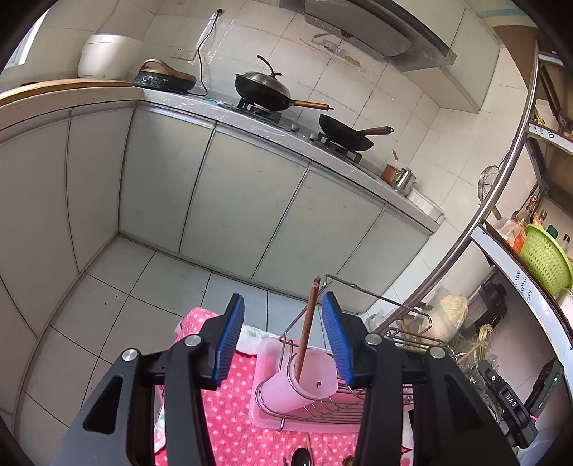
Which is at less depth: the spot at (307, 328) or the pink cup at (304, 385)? the spot at (307, 328)
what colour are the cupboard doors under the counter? the cupboard doors are a light grey.
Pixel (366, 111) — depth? roughly 45.7 inches
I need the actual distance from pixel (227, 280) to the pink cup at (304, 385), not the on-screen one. roughly 39.2 inches
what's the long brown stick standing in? a pink container
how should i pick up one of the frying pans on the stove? by its handle, keeping it level
